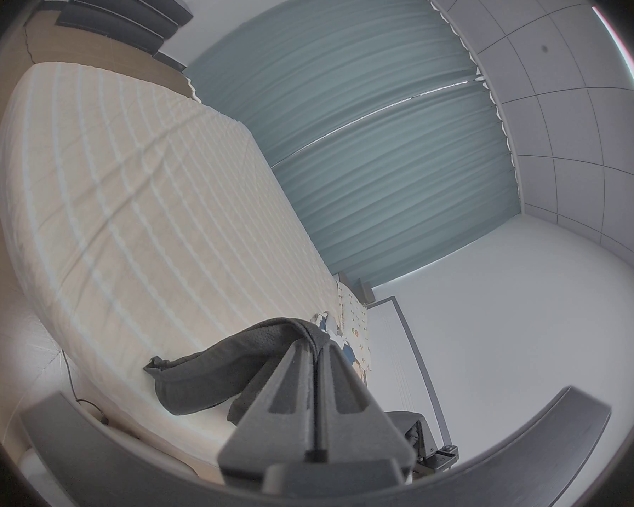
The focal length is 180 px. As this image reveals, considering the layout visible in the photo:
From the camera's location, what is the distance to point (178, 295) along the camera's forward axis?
332 mm

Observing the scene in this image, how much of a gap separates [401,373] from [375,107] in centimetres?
219.0

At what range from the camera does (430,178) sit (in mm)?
1576

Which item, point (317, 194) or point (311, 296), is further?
point (317, 194)

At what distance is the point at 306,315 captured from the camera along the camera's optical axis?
866 mm

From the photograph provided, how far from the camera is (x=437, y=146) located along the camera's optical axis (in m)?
1.44

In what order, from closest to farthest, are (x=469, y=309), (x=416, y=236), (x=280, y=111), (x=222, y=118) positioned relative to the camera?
(x=222, y=118)
(x=469, y=309)
(x=280, y=111)
(x=416, y=236)

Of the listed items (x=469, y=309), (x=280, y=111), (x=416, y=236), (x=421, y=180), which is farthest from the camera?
(x=416, y=236)

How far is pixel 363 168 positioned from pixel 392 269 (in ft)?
3.78

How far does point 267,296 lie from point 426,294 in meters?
1.57

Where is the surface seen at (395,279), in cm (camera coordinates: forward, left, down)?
(204.5, -91.3, 30.9)

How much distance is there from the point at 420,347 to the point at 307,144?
1960mm

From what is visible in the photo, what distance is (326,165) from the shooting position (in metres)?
1.62

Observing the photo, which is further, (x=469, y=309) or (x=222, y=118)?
(x=469, y=309)

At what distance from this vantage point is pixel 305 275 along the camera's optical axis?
1.10 metres

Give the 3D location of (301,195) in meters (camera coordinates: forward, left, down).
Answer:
(1.756, 0.153, -0.572)

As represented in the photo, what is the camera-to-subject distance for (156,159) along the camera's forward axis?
367mm

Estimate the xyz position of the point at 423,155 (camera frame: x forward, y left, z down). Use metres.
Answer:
(1.492, -1.042, -0.942)

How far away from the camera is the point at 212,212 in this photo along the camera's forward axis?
54.3 cm

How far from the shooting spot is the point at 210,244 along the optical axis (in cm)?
48.7

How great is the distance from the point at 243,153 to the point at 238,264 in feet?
2.54

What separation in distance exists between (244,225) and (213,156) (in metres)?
0.34

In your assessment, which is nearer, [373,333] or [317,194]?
[373,333]
